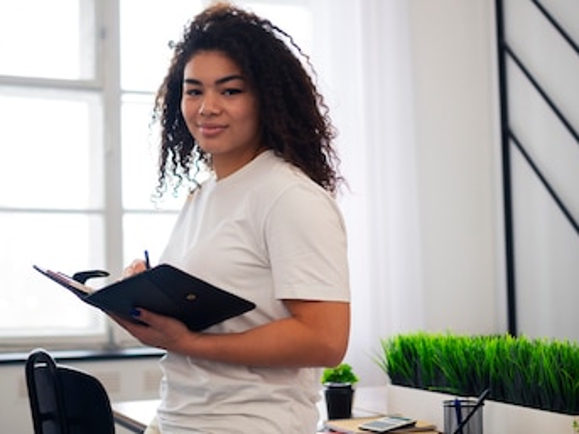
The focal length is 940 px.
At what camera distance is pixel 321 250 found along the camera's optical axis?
1.51 meters

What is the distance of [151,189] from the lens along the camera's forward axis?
4308 millimetres

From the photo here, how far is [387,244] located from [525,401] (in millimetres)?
2507

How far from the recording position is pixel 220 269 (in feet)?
5.21

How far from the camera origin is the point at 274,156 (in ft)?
5.52

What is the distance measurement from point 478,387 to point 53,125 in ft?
8.80

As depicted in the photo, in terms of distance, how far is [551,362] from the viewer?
1805mm

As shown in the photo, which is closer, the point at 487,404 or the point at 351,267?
the point at 487,404

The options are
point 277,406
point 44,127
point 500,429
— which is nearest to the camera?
point 277,406

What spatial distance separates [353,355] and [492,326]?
86 centimetres

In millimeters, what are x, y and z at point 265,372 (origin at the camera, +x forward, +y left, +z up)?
(1542, 39, -256)

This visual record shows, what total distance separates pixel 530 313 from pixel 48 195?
2335 mm

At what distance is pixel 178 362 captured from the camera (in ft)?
5.30

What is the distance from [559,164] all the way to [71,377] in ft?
9.33

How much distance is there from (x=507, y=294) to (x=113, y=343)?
193 centimetres

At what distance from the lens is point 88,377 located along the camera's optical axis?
6.92ft

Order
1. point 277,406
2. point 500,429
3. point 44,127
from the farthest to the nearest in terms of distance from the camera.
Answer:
point 44,127
point 500,429
point 277,406

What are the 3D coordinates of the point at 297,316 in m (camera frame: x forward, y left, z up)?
(1.52, -0.01, -0.16)

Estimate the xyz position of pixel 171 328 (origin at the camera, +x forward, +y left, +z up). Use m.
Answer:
(1.56, 0.20, -0.19)

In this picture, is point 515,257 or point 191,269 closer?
point 191,269

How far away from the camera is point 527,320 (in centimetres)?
455

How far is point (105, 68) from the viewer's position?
4200 millimetres
